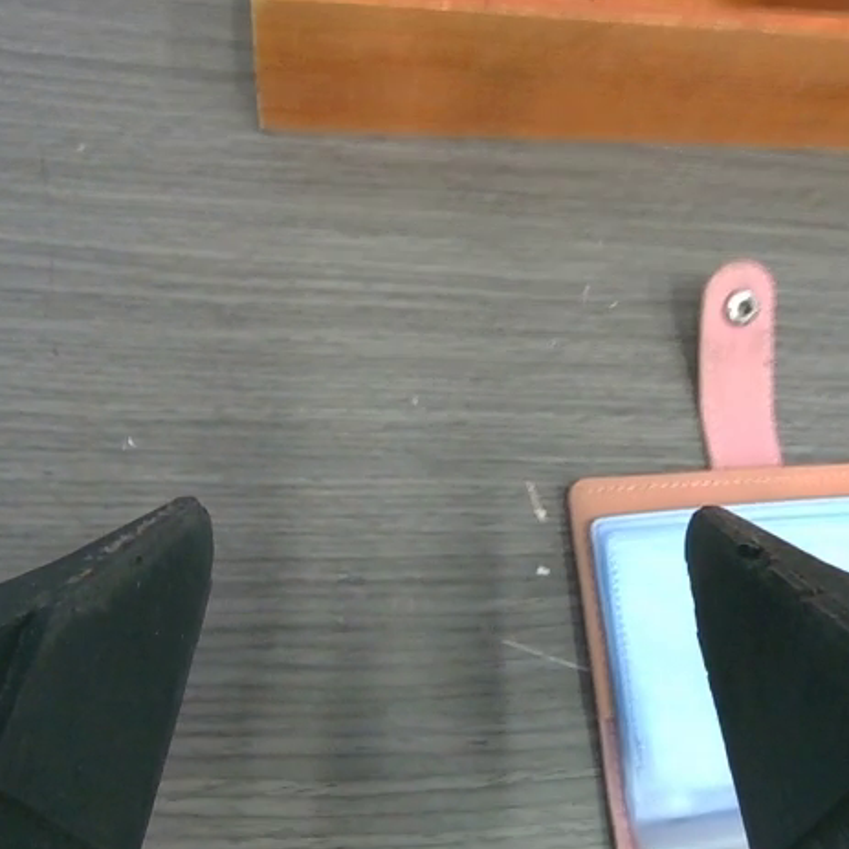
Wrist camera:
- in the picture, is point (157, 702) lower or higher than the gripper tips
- lower
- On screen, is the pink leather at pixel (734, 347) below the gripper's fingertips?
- no
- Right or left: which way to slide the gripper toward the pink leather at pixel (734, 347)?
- right
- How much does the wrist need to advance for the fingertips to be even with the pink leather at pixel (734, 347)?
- 0.075 m
